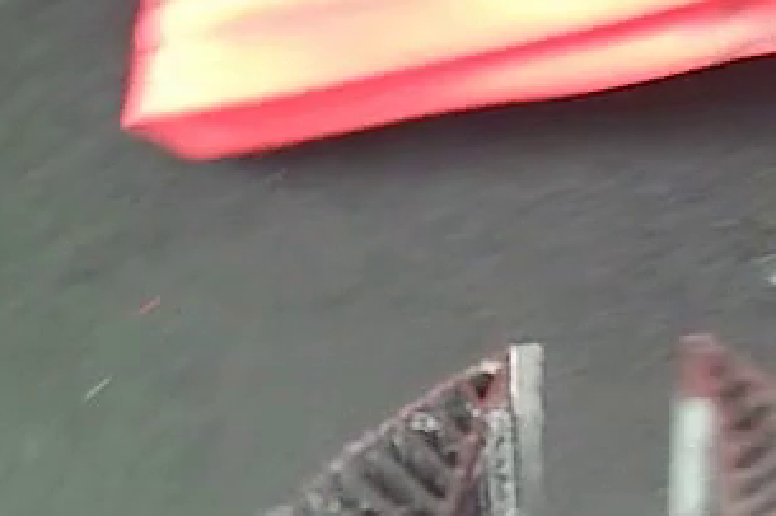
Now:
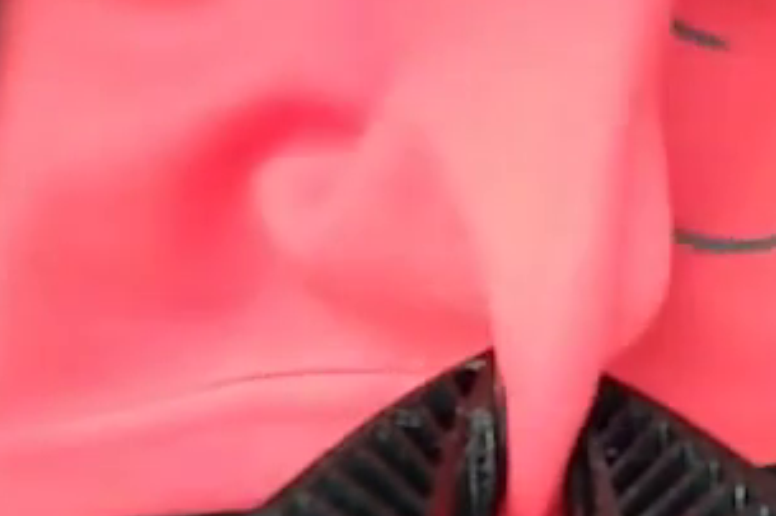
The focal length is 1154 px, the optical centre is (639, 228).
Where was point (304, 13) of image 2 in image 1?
out of view
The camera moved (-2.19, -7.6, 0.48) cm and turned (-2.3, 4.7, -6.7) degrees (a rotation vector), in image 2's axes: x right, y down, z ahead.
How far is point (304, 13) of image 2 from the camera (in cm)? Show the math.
Match in image 1: out of view, so can't triangulate
Estimated depth ≈ 15.6 cm
